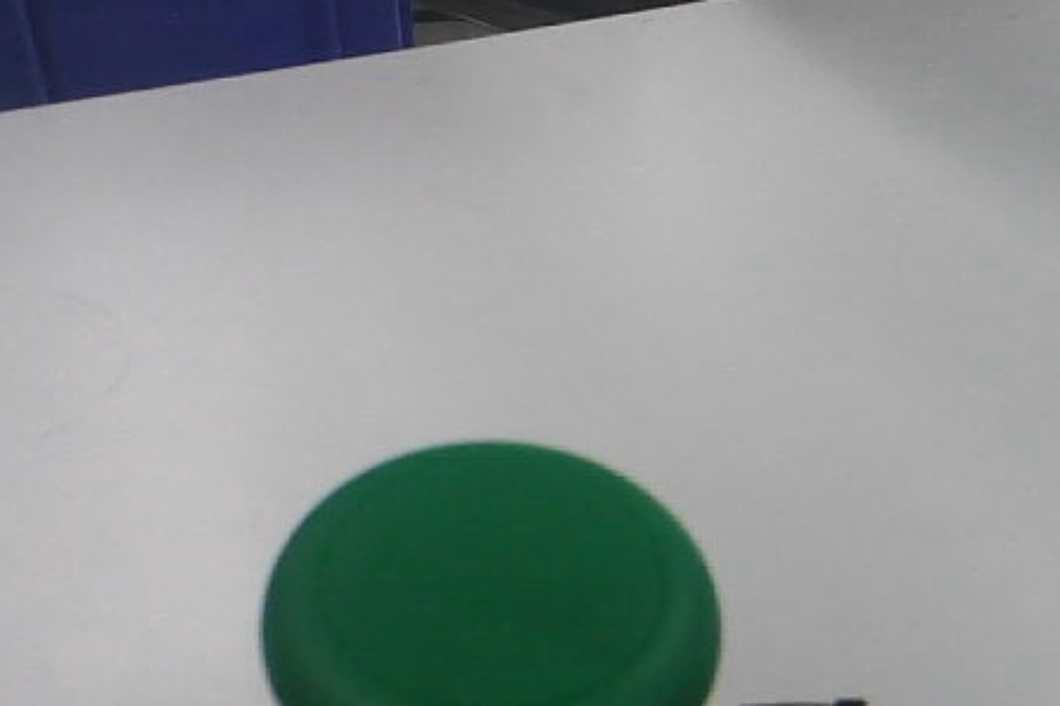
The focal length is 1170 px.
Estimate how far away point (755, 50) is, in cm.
37.4
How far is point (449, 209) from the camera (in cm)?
29.9
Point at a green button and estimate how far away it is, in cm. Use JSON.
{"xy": [492, 619], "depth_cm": 9.2}
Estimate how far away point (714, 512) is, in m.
0.212
